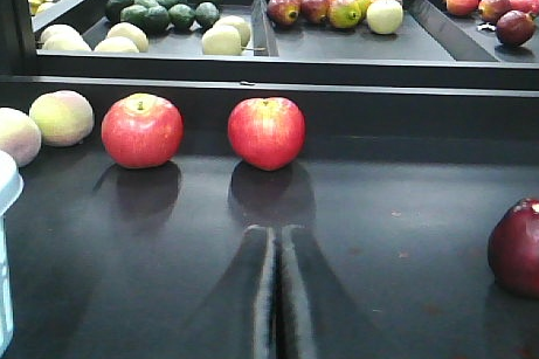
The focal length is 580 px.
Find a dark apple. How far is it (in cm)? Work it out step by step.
Location: (143, 125)
Endpoints: (101, 130), (182, 130)
Size in the image = 182 − 101 = 81 px
True size ≈ 9.8 cm
Depth = focal length × true size ÷ size in the image = 580 × 9.8 ÷ 81 = 70.2 cm
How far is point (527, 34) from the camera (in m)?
1.25
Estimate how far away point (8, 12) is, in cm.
83.4
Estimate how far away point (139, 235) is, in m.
0.60
